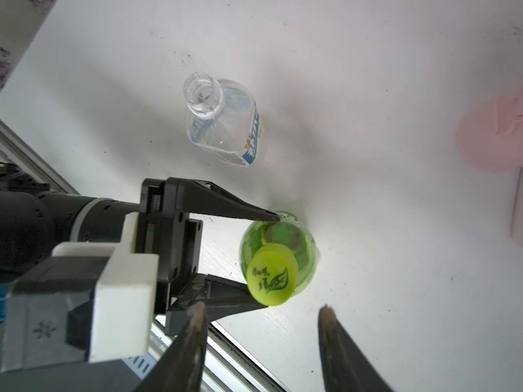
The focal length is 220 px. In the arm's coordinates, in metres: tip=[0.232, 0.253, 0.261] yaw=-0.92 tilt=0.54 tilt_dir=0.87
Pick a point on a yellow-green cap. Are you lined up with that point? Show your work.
Yellow-green cap: at (270, 280)
Where the gripper would land: (281, 240)
Gap right in the picture ≈ 0.002 m
Gap up in the picture ≈ 0.007 m, after correcting for the viewing angle (in raw pixels, the point is below the landing spot)
Picture right, in the arm's axes = (cos(yaw), sin(yaw)) = (cos(-0.92), sin(-0.92)) = (0.606, -0.796)
Picture up, in the arm's axes = (-sin(yaw), cos(yaw)) = (0.796, 0.606)
Move = gap right × picture right + gap up × picture up = 0.002 × (0.606, -0.796) + 0.007 × (0.796, 0.606) = (0.007, 0.003) m
Target = tip + move = (0.232, 0.253) + (0.007, 0.003) = (0.239, 0.256) m
Length of the move = √(0.007² + 0.003²) = 0.008 m
Lined up (within 0.02 m)? 0.008 < 0.02, so yes
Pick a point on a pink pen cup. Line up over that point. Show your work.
Pink pen cup: at (514, 133)
Where the gripper would land: (281, 240)
Gap right in the picture ≈ 0.270 m
Gap up in the picture ≈ 0.130 m
Picture right, in the arm's axes = (cos(yaw), sin(yaw)) = (cos(-0.92), sin(-0.92)) = (0.606, -0.796)
Picture up, in the arm's axes = (-sin(yaw), cos(yaw)) = (0.796, 0.606)
Move = gap right × picture right + gap up × picture up = 0.270 × (0.606, -0.796) + 0.130 × (0.796, 0.606) = (0.267, -0.136) m
Target = tip + move = (0.232, 0.253) + (0.267, -0.136) = (0.499, 0.117) m
Length of the move = √(0.267² + (-0.136)²) = 0.300 m
Lined up already (within 0.02 m)? 0.300 ≥ 0.02, so no
